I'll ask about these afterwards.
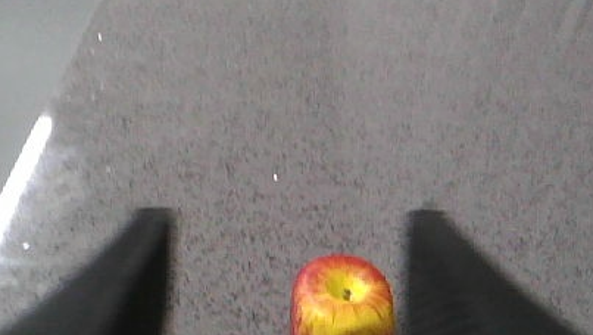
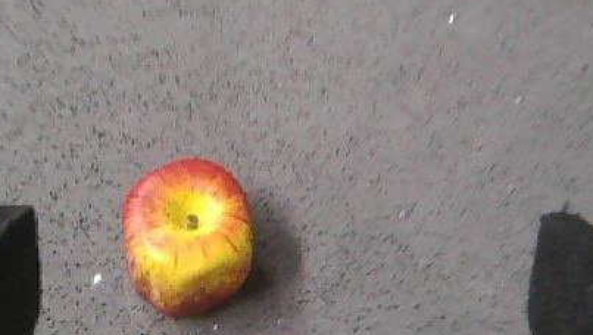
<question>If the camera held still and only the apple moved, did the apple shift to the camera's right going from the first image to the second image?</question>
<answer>no</answer>
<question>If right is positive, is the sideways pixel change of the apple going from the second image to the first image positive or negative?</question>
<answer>positive</answer>
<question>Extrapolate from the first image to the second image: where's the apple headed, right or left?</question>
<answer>left</answer>
